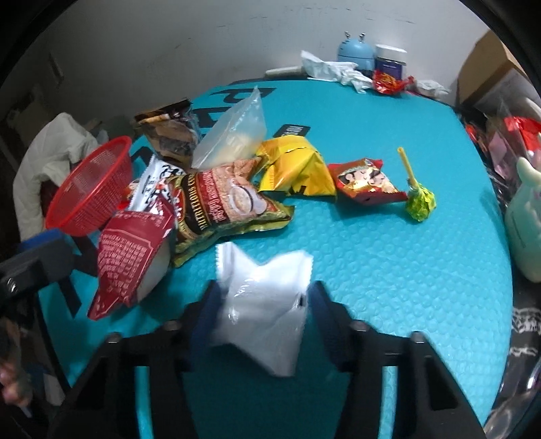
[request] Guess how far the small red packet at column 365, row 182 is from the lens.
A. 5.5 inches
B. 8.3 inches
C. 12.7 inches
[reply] A. 5.5 inches
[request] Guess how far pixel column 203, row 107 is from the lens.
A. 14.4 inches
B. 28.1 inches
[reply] A. 14.4 inches
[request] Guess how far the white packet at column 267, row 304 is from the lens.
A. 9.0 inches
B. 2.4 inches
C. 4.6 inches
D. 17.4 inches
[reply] C. 4.6 inches
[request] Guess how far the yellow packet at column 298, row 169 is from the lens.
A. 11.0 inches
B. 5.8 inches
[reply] B. 5.8 inches
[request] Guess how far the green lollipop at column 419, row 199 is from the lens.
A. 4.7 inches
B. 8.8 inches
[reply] A. 4.7 inches
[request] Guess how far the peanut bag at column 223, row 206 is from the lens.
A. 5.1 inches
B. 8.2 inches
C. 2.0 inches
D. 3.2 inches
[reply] A. 5.1 inches
